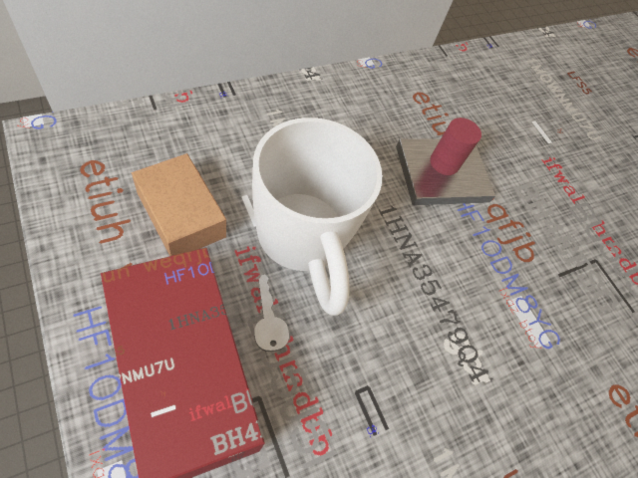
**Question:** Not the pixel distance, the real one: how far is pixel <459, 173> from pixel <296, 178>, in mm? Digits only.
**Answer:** 130

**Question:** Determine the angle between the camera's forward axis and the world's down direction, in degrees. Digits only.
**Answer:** 30

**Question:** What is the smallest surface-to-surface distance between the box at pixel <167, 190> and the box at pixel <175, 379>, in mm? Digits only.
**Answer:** 19

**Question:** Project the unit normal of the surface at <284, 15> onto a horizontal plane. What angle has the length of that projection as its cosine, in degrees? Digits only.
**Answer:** 0

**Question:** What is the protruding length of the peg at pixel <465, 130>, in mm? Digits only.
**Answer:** 37

